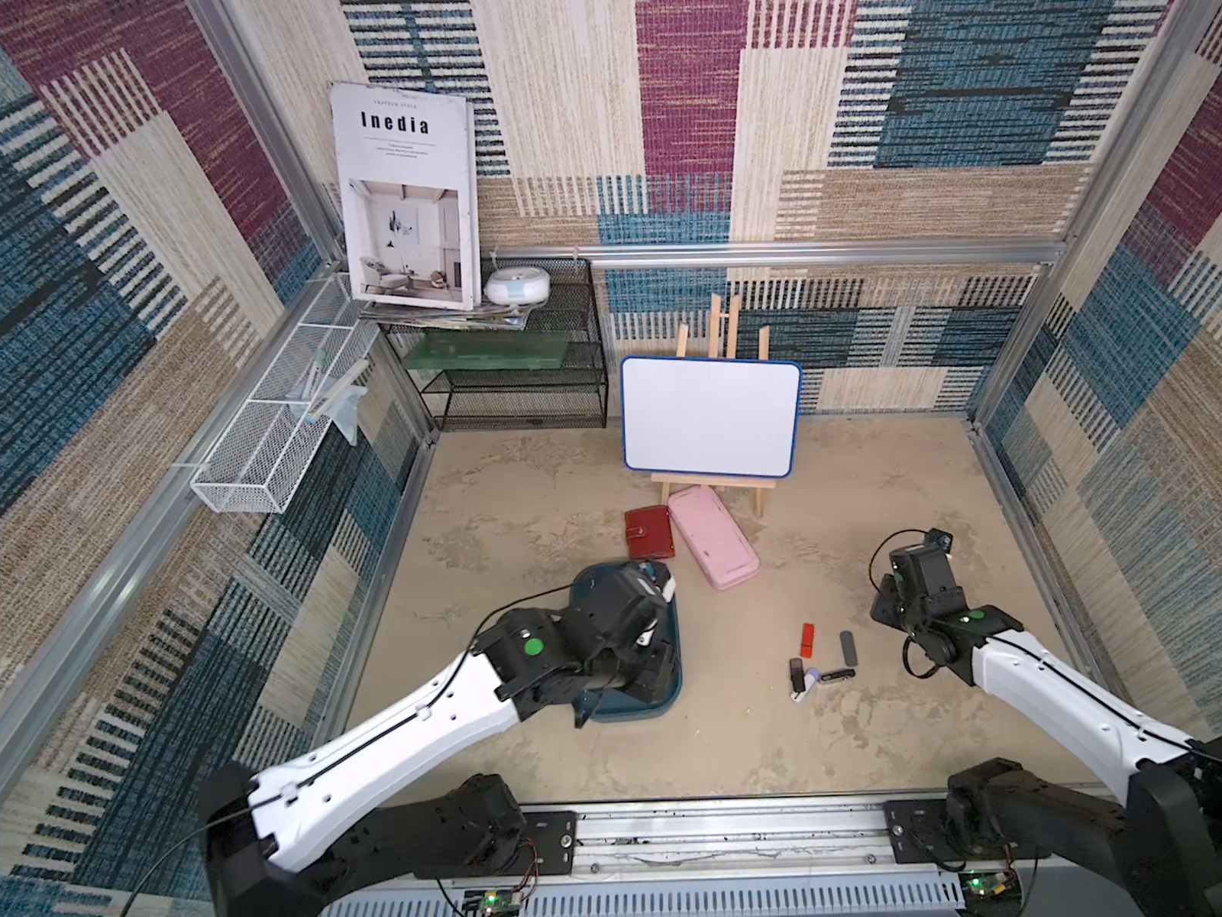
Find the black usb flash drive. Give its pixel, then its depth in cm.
(795, 665), 89.5 cm
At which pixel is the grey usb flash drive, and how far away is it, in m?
(847, 636), 0.929 m
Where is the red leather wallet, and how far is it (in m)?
(649, 536), 1.032 m
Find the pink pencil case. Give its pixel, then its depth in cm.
(722, 549), 100.0 cm
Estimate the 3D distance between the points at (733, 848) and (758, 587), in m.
0.380
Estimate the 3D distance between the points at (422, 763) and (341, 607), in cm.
62.5
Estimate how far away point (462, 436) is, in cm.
121.7
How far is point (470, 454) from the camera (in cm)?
118.9
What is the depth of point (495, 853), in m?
0.640
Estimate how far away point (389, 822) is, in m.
0.544
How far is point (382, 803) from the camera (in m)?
0.448
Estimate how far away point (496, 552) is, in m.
1.039
